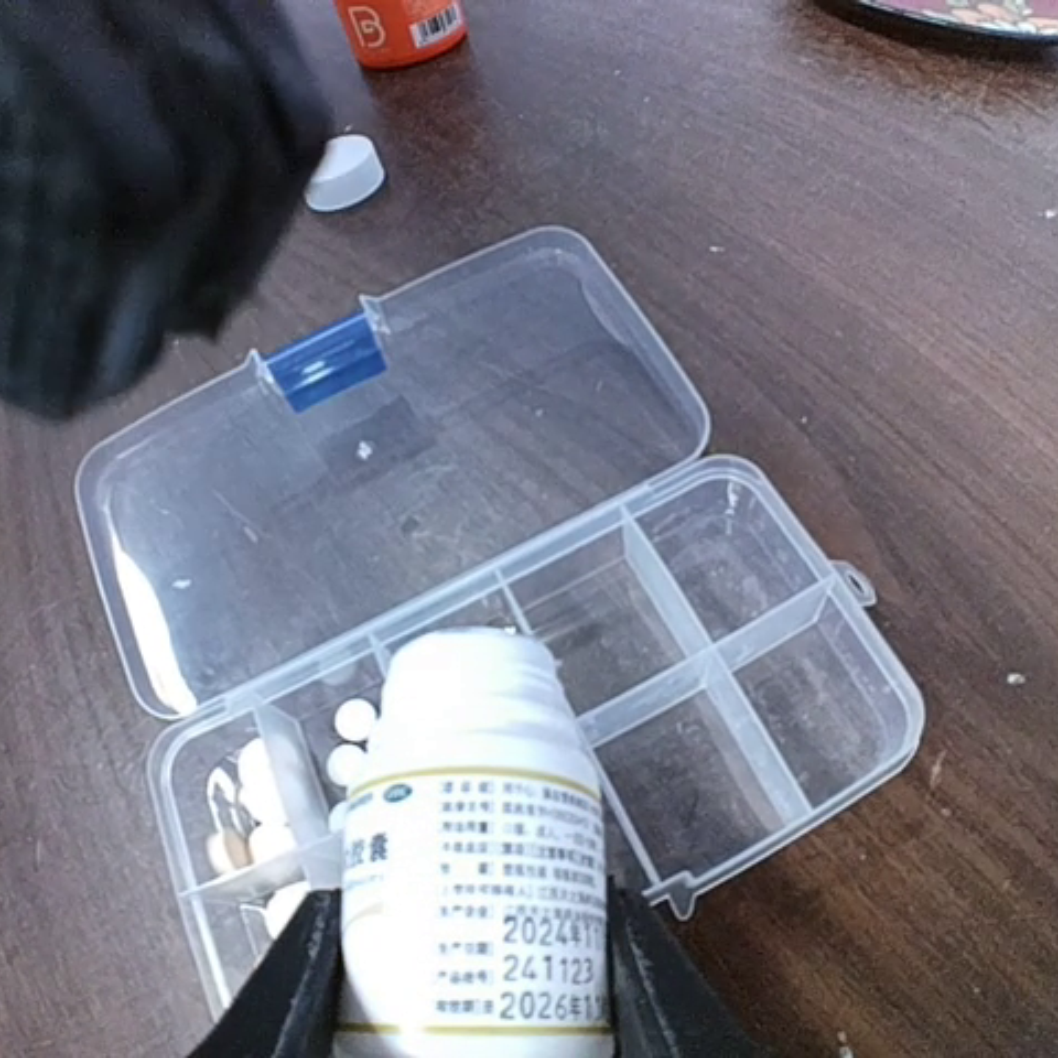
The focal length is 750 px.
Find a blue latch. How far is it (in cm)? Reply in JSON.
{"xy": [342, 353], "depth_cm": 16.6}
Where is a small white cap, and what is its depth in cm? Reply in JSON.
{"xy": [347, 177], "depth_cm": 22.4}
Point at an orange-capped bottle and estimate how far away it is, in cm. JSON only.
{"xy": [395, 34], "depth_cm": 26.7}
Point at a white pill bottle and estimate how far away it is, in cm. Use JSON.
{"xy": [474, 832], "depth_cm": 7.6}
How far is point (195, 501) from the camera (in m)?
0.18
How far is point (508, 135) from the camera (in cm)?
23.5
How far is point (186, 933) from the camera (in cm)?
12.7
